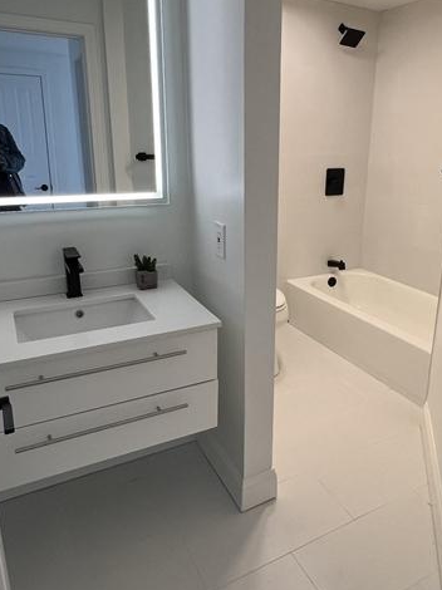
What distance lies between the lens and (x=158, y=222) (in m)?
1.98

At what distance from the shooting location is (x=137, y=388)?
5.12ft

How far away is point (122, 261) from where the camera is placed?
6.45 ft

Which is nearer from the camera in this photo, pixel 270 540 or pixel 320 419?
pixel 270 540

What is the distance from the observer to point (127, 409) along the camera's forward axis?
157cm

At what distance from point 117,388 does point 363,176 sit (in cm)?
279

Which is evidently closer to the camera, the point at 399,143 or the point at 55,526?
the point at 55,526

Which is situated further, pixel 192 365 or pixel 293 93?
pixel 293 93

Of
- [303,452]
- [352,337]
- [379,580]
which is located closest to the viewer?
[379,580]

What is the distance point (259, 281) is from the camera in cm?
160

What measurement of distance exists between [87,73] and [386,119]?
237 centimetres

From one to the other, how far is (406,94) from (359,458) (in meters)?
2.47

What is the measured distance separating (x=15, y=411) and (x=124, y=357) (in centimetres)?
33

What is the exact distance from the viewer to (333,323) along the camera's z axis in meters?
3.09

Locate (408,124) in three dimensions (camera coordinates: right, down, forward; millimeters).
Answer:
(1331, -1206, 3134)

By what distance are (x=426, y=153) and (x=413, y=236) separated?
58 cm

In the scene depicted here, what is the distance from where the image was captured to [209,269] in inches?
74.0

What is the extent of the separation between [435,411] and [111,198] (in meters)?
1.70

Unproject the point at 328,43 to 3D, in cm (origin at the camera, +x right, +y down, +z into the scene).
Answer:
(76, -177, 314)

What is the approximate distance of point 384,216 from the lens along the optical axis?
3450 mm

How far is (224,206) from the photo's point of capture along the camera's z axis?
166cm

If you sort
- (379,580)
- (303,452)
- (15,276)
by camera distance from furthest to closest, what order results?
(303,452) > (15,276) > (379,580)

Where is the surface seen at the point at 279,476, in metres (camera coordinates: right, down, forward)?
(0.26, 0.78, 2.03)
